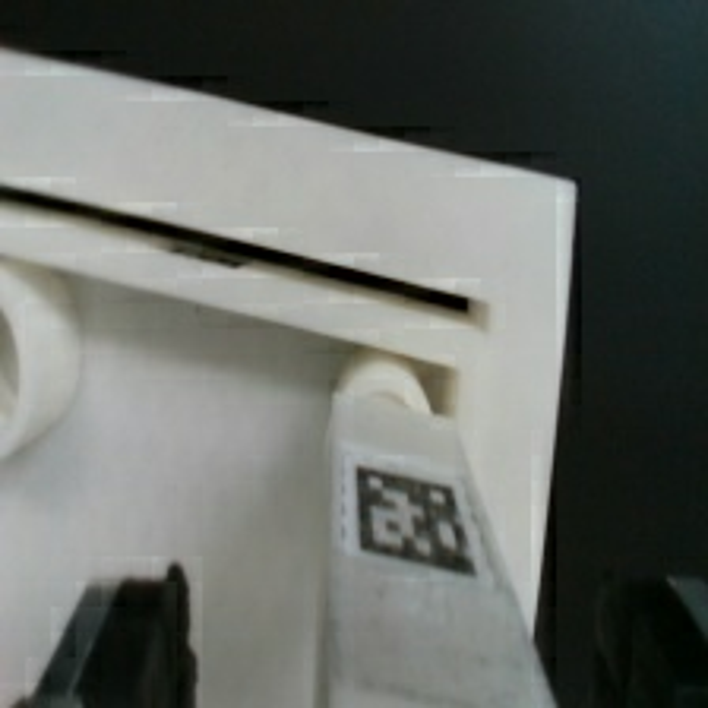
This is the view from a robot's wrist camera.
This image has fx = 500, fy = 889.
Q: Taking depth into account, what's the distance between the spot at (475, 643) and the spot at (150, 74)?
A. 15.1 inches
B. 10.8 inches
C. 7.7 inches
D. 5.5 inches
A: D
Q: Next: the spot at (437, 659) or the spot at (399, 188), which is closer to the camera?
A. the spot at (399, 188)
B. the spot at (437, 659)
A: B
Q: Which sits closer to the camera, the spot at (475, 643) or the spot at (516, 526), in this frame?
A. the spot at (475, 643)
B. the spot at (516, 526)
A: A
